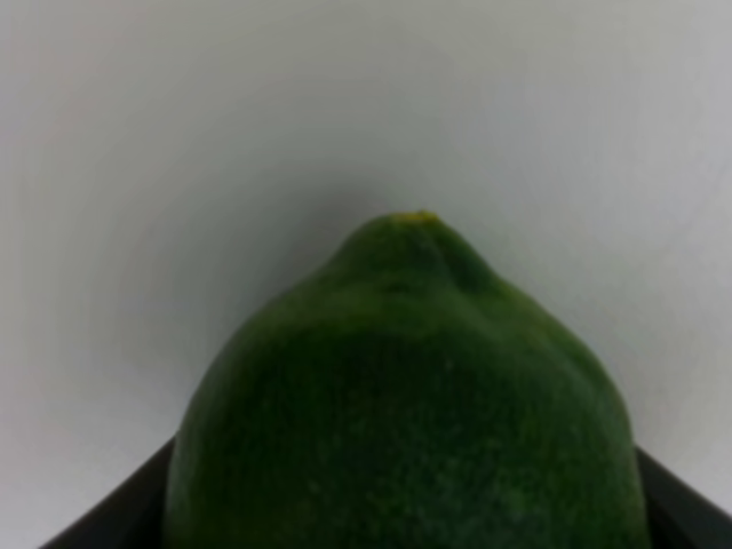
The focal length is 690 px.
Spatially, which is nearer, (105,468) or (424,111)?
(424,111)

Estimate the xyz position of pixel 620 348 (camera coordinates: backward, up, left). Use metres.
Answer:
(-0.112, -0.013, -0.041)

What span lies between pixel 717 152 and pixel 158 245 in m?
0.091

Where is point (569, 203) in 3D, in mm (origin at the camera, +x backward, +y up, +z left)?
(-108, 10, -32)

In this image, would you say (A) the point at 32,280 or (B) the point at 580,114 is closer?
(B) the point at 580,114

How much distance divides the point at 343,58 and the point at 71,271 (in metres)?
0.063

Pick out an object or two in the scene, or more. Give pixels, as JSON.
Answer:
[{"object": "fruit", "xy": [400, 400]}]

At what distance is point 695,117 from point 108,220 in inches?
3.80

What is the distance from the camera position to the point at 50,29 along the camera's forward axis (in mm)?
116

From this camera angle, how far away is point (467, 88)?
107 mm

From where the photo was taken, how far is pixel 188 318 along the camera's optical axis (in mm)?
126

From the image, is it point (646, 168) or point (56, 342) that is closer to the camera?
point (646, 168)

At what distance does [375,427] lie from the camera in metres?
0.069

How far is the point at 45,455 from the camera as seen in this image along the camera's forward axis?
135 millimetres

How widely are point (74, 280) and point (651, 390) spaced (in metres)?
0.101

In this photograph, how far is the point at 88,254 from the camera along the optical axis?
4.95 inches

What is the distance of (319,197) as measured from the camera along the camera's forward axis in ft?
0.379

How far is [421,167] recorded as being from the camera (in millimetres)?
111
